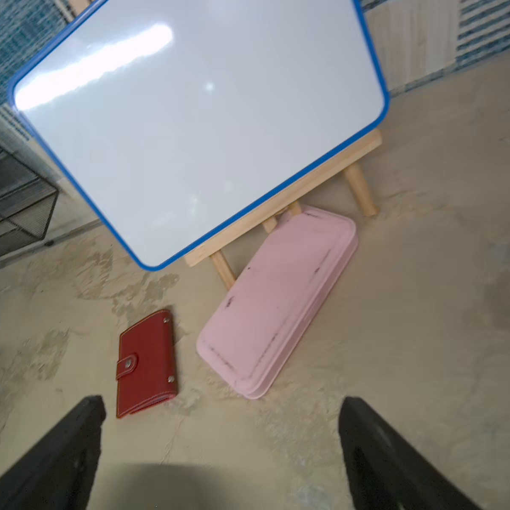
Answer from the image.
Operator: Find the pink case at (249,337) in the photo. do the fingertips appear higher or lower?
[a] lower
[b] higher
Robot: a
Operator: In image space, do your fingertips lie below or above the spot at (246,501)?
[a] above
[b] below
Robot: a
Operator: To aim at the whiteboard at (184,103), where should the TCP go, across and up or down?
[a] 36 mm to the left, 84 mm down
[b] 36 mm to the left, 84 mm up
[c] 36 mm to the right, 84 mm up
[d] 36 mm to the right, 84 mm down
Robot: b
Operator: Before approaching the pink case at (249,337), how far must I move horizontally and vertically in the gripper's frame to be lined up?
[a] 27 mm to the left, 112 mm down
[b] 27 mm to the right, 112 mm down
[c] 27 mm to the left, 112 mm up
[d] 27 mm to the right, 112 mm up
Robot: b
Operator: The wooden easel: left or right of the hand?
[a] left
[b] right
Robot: b
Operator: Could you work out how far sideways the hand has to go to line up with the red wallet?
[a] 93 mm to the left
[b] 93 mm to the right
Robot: a
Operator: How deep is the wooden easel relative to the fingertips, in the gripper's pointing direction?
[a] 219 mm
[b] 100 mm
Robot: a
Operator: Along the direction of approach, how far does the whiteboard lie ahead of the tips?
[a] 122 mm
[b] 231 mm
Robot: b
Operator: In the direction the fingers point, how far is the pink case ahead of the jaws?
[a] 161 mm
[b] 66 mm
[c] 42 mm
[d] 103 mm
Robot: a
